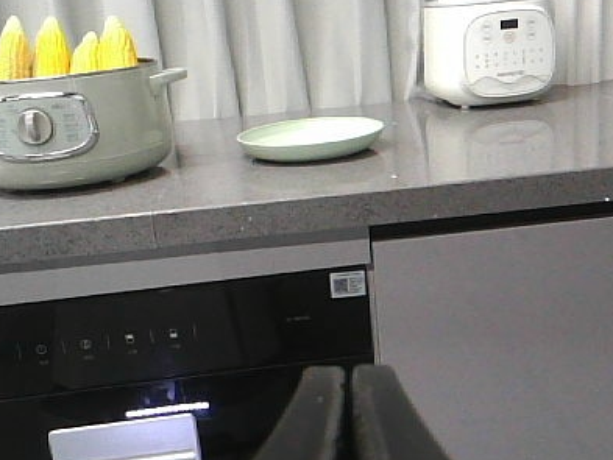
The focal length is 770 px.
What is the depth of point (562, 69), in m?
1.38
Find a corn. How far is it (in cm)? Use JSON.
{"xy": [11, 58], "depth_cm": 100.2}
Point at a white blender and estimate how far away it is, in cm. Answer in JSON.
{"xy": [507, 35], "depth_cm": 117.6}
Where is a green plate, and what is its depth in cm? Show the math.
Position in the image: (275, 141)
Opposite edges: (243, 146), (379, 132)
Apparent size = √((379 − 243)² + (146 − 132)²) = 137 px
True size ≈ 17.6 cm
Distance from the camera = focal length × true size ÷ apparent size = 770 × 17.6 ÷ 137 = 98.9 cm
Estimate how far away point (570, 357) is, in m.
0.90
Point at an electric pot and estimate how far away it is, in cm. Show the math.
Position in the image: (88, 128)
Opposite edges: (60, 77), (70, 186)
Apparent size = √((70 − 60)² + (186 − 77)²) = 109 px
True size ≈ 12.6 cm
Distance from the camera = focal length × true size ÷ apparent size = 770 × 12.6 ÷ 109 = 89.0 cm
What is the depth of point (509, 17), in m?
1.17
